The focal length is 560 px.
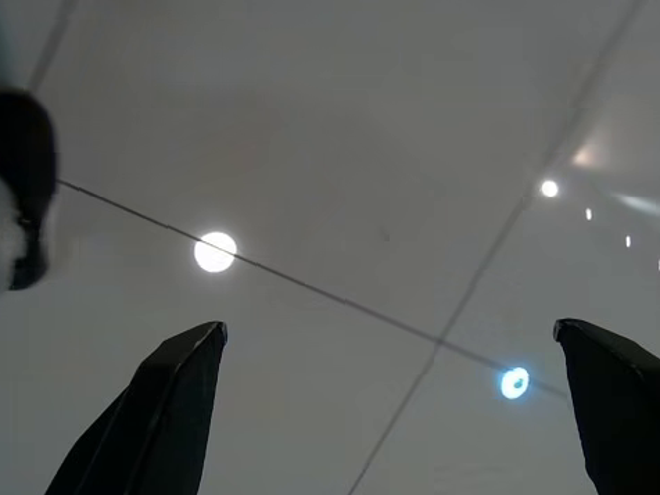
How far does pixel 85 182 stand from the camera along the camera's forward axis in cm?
56.3

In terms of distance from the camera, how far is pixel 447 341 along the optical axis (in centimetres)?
75.9

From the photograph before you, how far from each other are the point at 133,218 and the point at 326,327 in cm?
26.3

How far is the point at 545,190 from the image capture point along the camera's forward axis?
2.437ft

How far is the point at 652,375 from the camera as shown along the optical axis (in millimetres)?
82

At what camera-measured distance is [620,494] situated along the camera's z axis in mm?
86

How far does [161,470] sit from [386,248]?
0.623 metres

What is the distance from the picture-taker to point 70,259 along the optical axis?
577mm

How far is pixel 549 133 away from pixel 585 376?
689 mm

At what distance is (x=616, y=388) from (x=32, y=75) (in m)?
0.577

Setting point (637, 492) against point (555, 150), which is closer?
point (637, 492)

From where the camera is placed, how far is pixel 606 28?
706mm

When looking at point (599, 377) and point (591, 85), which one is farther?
point (591, 85)

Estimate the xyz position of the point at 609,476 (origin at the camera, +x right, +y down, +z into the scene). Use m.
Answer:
(0.045, 0.037, 0.089)

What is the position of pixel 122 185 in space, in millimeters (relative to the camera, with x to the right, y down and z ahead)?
(-211, -63, 578)

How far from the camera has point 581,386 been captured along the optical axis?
102 millimetres

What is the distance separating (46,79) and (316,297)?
1.192 feet

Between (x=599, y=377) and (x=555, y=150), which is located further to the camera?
(x=555, y=150)

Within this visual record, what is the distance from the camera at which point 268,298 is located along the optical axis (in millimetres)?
665

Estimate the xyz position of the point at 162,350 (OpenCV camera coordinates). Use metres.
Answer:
(-0.027, 0.017, 0.093)

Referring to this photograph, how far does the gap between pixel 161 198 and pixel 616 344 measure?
553 millimetres
